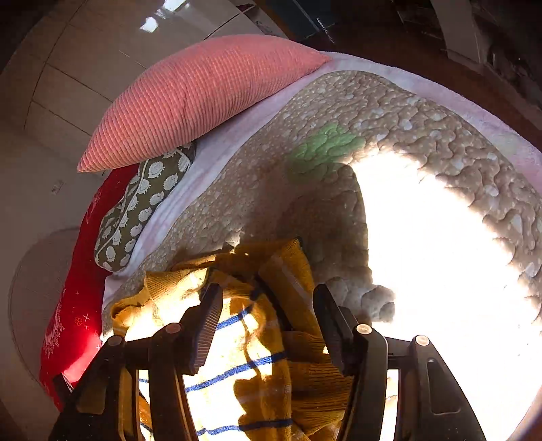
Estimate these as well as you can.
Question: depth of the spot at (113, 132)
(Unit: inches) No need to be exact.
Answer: 7 inches.

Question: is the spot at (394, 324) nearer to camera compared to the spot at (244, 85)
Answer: Yes.

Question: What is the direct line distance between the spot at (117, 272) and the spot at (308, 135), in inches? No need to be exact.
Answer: 24 inches.

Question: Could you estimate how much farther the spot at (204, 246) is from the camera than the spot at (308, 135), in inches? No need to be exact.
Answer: 2 inches.

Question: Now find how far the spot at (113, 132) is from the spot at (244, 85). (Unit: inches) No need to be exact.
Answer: 8 inches.

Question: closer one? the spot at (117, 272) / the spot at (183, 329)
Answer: The spot at (183, 329).

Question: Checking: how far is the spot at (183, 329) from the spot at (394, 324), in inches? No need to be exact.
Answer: 4 inches.

